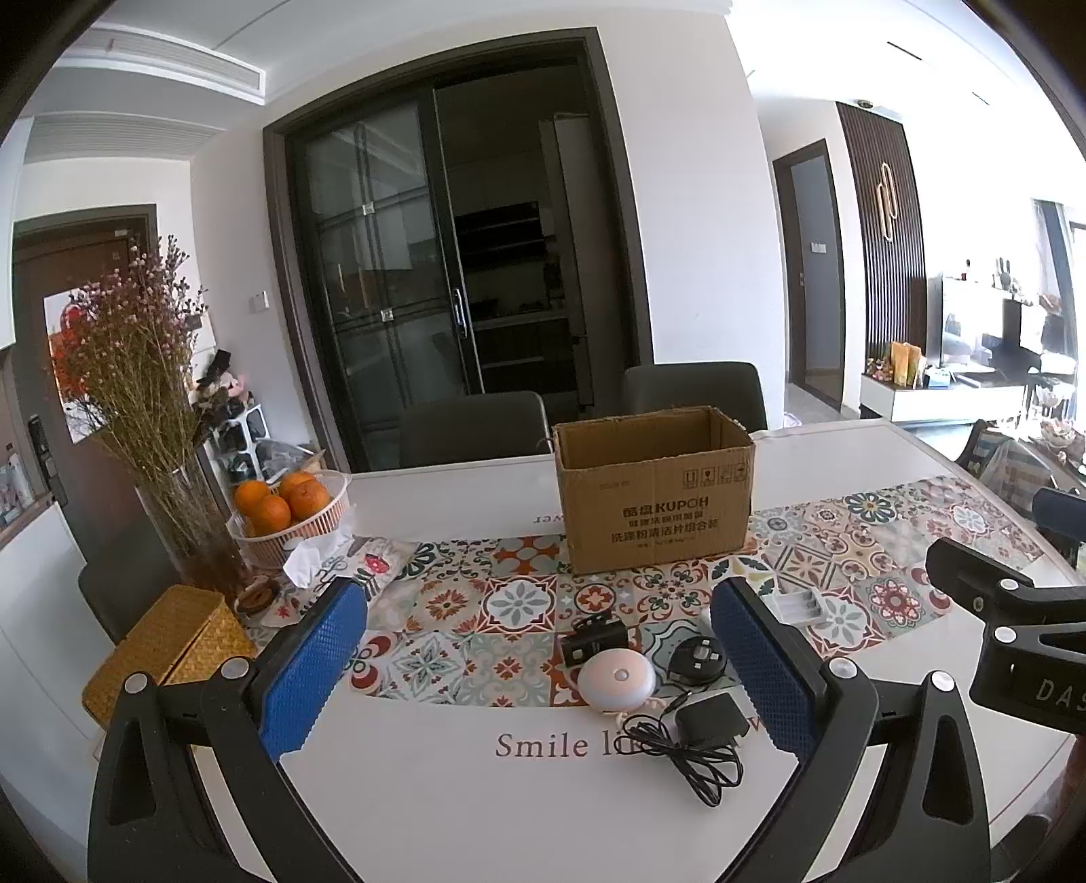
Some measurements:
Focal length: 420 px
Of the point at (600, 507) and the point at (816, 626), the point at (600, 507) is higher.
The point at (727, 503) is 8.2 centimeters above the table.
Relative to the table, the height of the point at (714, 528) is 4.7 centimeters.
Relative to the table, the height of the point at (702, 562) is 0.0 centimeters.
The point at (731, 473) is 12.2 centimeters above the table.
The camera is 35.2 centimeters above the table.
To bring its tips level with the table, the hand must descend 26.6 centimeters.
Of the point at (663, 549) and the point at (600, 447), the point at (600, 447) is higher.
